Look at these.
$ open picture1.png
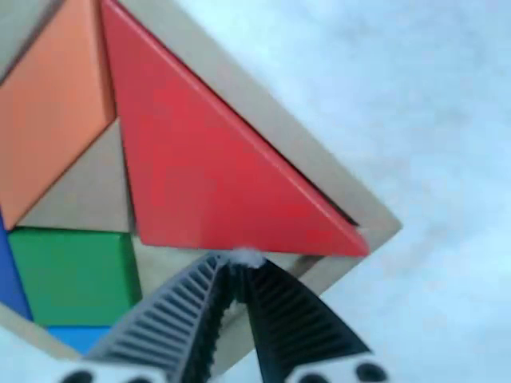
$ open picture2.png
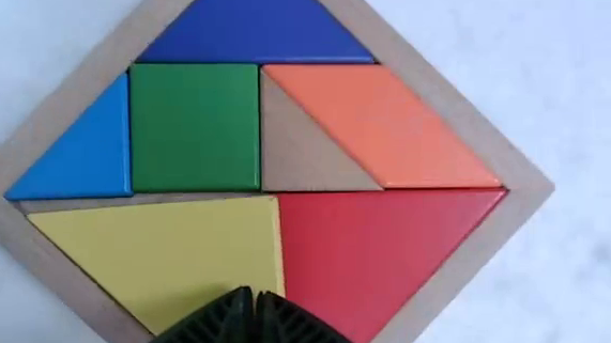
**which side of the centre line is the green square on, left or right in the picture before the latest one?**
left

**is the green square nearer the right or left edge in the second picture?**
left

